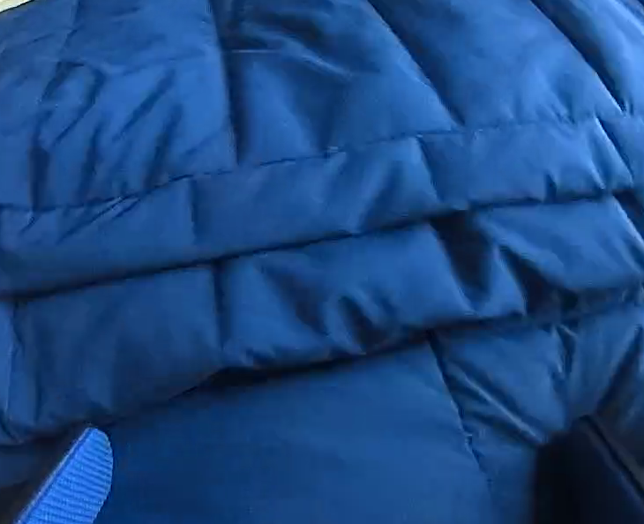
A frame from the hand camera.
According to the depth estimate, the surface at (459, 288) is 11.1 cm from the camera.
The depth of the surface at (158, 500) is 9.9 cm.
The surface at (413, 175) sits 11.7 cm from the camera.
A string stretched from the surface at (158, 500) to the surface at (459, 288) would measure 7.6 cm.
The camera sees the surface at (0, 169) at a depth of 11.3 cm.
